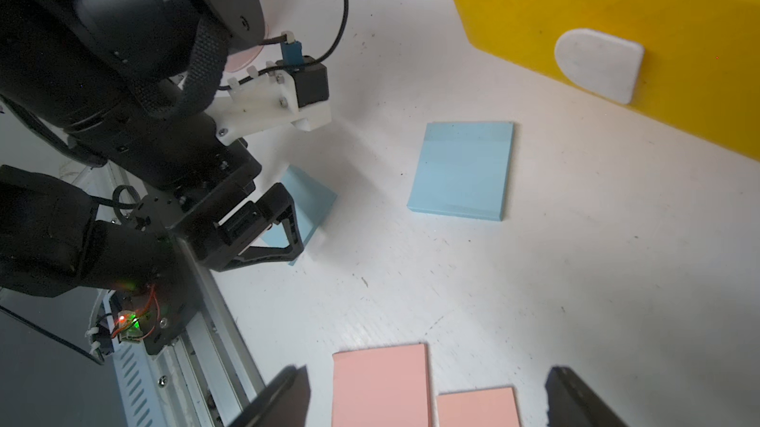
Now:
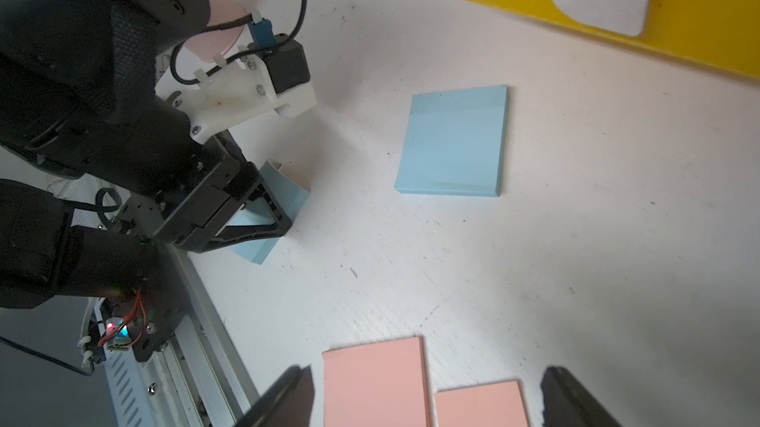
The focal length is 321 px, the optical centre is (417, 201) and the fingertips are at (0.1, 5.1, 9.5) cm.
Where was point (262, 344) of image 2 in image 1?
[274, 343]
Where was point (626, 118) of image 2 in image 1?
[616, 161]
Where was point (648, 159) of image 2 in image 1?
[633, 199]
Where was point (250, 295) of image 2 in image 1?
[263, 297]
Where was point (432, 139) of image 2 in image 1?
[444, 165]
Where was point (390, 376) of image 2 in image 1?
[396, 379]
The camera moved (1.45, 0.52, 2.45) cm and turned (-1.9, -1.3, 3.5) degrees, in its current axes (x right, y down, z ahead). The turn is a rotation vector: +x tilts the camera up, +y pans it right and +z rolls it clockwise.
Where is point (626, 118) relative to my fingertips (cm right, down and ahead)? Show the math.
Match in image 1: (616, 161)
Lens distortion: small, but non-square pixels can throw off triangulation
Depth by eye ≈ 19.8 cm
Right of the camera ≈ 12.9 cm
Down from the camera ≈ -4.8 cm
Offset = (right, down, depth) - fingertips = (12.9, -4.8, 19.8) - (0.1, 5.1, 9.5) = (12.8, -9.9, 10.3) cm
Between the fingers? no
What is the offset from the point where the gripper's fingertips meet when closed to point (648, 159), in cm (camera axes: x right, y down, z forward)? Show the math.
Match in image 1: (633, 199)
Lens distortion: small, but non-square pixels can throw off triangulation
Depth by eye ≈ 18.7 cm
Right of the camera ≈ 13.4 cm
Down from the camera ≈ -2.3 cm
Offset = (right, down, depth) - fingertips = (13.4, -2.3, 18.7) - (0.1, 5.1, 9.5) = (13.3, -7.4, 9.2) cm
Between the fingers? no
